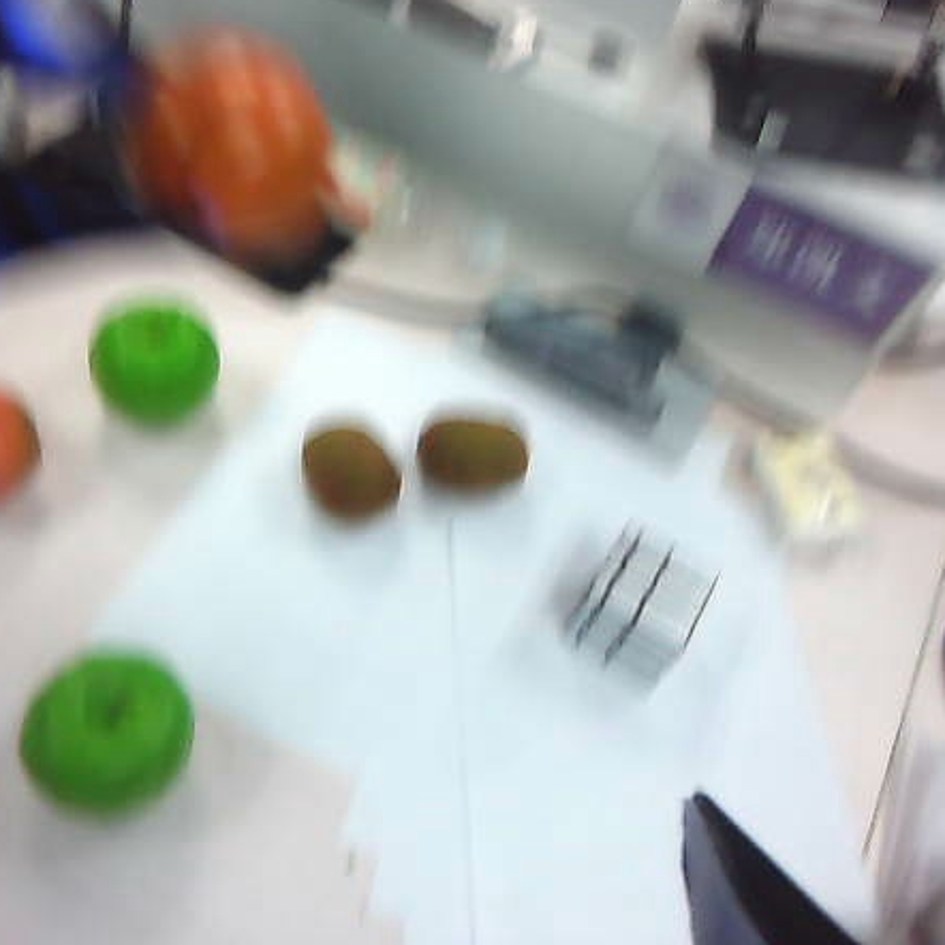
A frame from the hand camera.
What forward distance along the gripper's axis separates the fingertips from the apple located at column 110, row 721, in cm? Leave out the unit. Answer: 24.7
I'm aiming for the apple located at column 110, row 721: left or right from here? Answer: left
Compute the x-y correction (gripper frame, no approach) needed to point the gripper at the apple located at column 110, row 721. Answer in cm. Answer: left: 12.7, then down: 26.7
